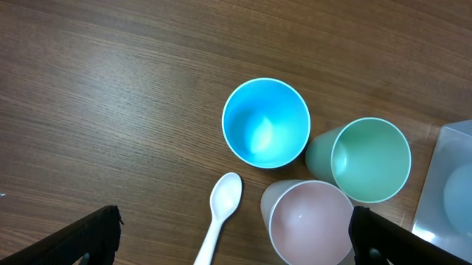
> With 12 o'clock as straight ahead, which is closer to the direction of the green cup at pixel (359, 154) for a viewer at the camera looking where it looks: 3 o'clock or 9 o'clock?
3 o'clock.
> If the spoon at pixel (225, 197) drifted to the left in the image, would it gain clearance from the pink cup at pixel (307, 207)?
Yes.
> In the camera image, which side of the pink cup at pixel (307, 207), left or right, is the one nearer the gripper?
Left.
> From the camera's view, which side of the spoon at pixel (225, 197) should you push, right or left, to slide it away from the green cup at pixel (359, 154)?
Right.
